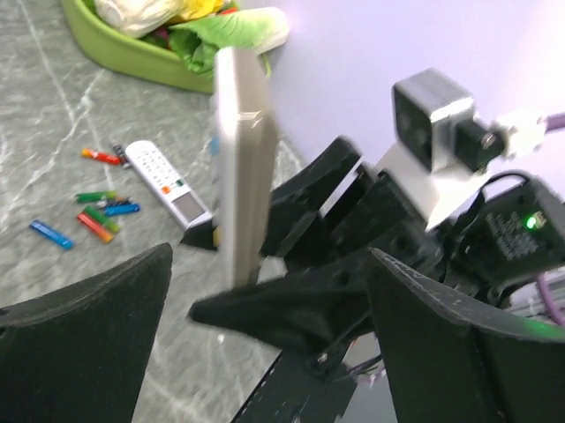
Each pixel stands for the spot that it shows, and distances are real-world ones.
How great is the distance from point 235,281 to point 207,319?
2.5 centimetres

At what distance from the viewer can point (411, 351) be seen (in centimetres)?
9.7

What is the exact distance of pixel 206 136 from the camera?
586 millimetres

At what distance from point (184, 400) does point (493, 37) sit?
2.218ft

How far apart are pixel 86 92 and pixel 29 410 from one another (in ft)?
1.655

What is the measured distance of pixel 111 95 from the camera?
49.8cm

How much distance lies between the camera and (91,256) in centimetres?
37.2

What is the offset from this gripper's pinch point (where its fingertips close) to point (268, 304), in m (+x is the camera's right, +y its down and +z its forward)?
(0.000, 0.028, 0.026)

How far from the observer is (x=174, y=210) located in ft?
1.471

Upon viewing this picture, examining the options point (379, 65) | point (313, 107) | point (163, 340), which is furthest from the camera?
point (313, 107)

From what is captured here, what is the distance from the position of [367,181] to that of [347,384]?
0.405 meters

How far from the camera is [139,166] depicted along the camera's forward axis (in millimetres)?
445

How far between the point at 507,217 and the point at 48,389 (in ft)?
0.757

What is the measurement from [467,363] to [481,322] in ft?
0.035

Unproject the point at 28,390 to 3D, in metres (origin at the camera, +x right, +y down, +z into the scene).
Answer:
(-0.050, 0.035, 0.067)

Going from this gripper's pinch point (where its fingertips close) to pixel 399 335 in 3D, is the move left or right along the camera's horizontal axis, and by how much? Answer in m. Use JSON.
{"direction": "right", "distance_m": 0.043}

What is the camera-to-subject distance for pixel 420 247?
0.158 meters

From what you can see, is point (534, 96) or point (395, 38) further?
point (395, 38)

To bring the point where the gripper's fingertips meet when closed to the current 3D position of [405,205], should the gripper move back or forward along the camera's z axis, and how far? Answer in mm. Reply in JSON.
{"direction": "forward", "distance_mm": 36}

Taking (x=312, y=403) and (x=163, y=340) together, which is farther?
(x=312, y=403)

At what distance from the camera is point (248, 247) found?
0.151 metres

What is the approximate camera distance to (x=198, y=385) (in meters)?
0.378

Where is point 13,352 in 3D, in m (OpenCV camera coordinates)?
(-0.049, 0.025, 0.062)

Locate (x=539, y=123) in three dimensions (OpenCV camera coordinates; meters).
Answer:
(0.122, -0.042, 0.161)

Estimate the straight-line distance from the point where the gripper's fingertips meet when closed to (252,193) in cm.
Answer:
3.5

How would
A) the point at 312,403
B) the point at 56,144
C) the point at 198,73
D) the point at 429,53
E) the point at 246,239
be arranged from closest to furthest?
the point at 246,239 → the point at 56,144 → the point at 312,403 → the point at 198,73 → the point at 429,53
